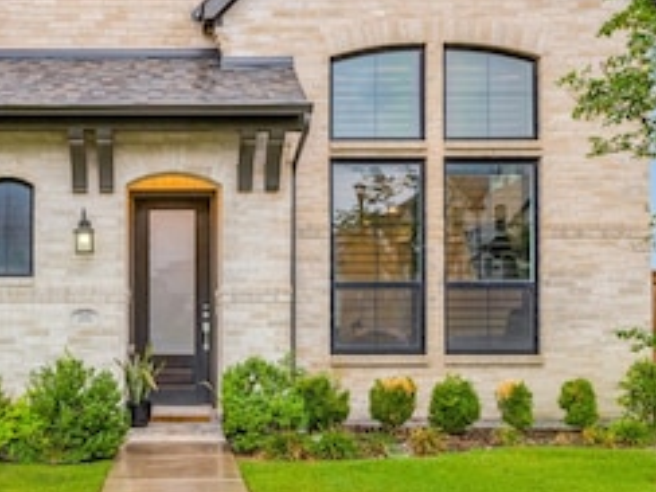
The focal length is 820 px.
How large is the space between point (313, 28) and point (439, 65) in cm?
171

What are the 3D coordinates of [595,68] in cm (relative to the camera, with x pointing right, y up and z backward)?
(323, 220, -1161)

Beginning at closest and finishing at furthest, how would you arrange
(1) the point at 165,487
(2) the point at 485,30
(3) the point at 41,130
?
(1) the point at 165,487
(3) the point at 41,130
(2) the point at 485,30

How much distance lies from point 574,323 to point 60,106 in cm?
701

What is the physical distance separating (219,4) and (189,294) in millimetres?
3933

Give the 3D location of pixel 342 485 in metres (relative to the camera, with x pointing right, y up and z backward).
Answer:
(0.10, -2.09, -7.21)

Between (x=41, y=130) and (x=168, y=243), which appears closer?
(x=41, y=130)

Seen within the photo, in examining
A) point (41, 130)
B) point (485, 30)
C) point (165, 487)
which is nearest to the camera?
point (165, 487)

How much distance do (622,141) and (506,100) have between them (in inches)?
133

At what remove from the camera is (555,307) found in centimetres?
1135

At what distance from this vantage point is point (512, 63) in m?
11.8

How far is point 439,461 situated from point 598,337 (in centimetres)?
376

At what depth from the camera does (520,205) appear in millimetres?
11570

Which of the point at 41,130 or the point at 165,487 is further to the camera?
the point at 41,130

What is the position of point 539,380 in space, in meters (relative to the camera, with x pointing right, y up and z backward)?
(2.58, -1.75, -11.23)

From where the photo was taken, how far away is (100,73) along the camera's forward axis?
10420 mm

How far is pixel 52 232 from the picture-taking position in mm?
9800

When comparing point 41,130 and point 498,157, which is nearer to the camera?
point 41,130

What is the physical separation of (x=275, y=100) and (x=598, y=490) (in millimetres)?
5243

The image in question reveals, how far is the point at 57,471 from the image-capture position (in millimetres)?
7563

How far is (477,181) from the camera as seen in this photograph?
453 inches

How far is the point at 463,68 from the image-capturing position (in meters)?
11.6

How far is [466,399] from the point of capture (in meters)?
10.4
